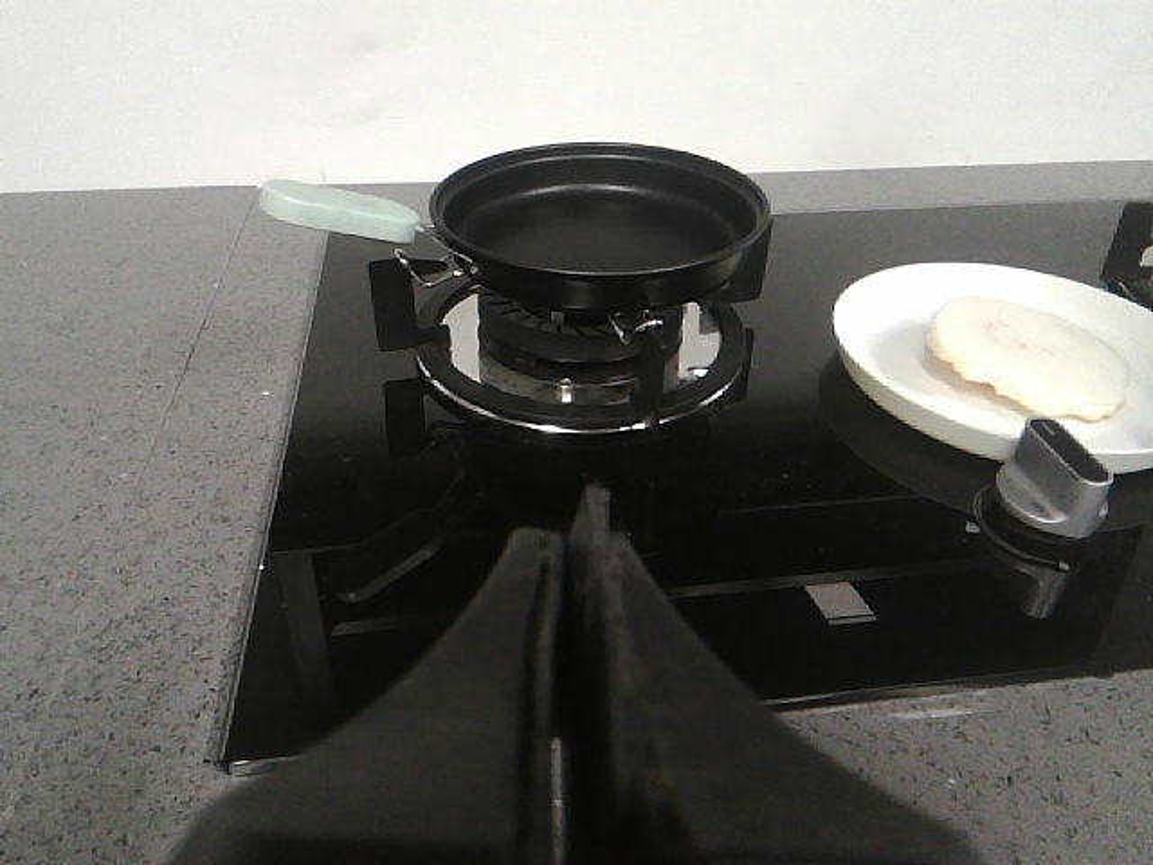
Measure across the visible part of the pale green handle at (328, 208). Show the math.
Actual size ≈ 5.7 cm
Opposite edges: (259, 196), (419, 225)
Size in pixels = sqrt((419 - 259)^2 + (225 - 196)^2) = 163 px
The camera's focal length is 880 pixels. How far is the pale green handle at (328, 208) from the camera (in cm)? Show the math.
Distance = focal length * actual size / size in pixels = 880 * 5.7 / 163 = 30.8 cm
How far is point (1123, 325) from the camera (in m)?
0.486
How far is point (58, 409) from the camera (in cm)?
43.1
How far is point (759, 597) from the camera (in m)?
0.334
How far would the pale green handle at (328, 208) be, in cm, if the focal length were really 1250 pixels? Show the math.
Distance = focal length * actual size / size in pixels = 1250 * 5.7 / 163 = 43.7 cm
